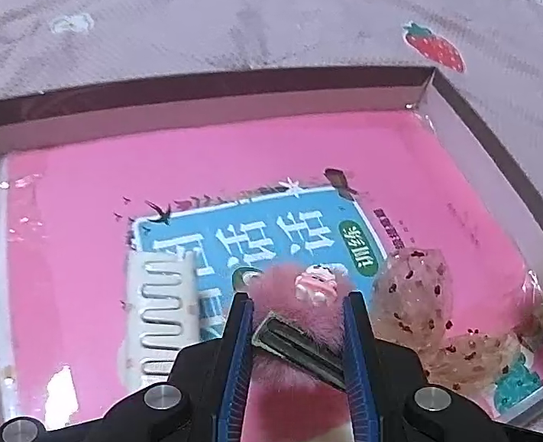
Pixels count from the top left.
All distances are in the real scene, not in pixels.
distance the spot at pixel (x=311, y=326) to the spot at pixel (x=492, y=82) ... 35.9 cm
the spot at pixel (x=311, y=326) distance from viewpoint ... 11.5 cm
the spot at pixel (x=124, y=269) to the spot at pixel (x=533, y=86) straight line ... 40.2 cm
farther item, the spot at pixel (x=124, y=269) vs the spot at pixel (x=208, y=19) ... the spot at pixel (x=208, y=19)
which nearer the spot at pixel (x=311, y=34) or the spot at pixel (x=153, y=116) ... the spot at pixel (x=153, y=116)
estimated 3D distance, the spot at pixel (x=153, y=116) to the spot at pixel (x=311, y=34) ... 16.8 cm
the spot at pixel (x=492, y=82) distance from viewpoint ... 38.0 cm
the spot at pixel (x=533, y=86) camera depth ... 39.6 cm
